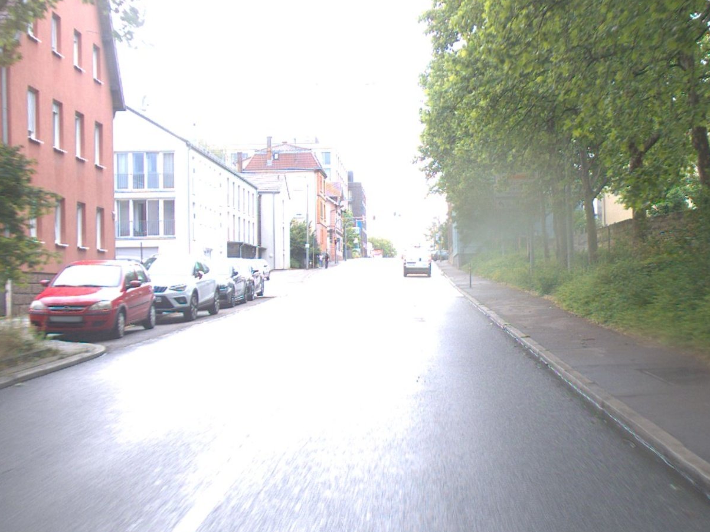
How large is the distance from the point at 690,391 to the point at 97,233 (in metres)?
28.8

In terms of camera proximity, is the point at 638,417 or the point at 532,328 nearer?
the point at 638,417

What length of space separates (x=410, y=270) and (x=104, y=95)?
3644cm

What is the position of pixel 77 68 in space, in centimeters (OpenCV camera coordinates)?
(-950, -647, 3365)

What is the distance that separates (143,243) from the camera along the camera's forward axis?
58779 mm

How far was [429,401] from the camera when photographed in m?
10.1

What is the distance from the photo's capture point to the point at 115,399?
10.4 m

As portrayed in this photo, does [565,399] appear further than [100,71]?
No

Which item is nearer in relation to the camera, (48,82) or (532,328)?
(532,328)

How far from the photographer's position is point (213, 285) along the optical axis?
2554 cm

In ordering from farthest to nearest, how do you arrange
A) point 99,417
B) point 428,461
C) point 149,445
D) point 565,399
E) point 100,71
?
1. point 100,71
2. point 565,399
3. point 99,417
4. point 149,445
5. point 428,461

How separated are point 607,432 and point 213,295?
1805cm

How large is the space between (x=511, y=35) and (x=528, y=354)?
5.03m

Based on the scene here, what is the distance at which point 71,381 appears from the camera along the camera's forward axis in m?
12.0

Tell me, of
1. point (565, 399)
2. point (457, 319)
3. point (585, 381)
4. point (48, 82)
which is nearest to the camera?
point (565, 399)

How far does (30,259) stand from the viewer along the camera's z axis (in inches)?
576

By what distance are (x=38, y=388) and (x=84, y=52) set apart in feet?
84.0

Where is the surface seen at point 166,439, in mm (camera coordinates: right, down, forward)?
(-1580, 1394, 8243)

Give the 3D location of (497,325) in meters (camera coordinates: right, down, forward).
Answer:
(3.18, 1.28, 21.05)

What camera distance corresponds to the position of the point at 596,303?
1973 centimetres

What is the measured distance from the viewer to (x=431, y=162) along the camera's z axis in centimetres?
3489

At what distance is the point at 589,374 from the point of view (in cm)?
1159

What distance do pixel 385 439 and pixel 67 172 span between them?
26640mm
